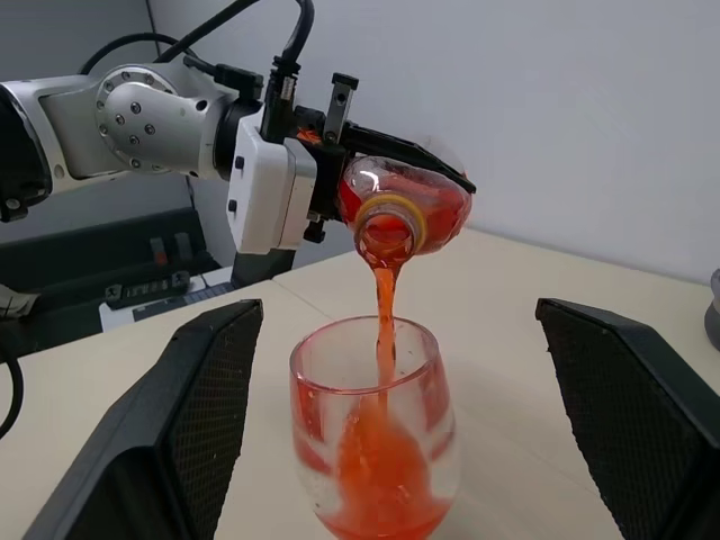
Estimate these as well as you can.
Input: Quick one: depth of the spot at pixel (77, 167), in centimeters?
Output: 25.3
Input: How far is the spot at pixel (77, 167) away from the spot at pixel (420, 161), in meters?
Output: 0.198
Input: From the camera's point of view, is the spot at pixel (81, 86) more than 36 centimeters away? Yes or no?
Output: No
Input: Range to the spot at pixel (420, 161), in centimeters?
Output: 22.7
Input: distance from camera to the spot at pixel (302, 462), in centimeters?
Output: 19.6
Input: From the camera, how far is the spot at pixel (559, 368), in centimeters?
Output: 9.2
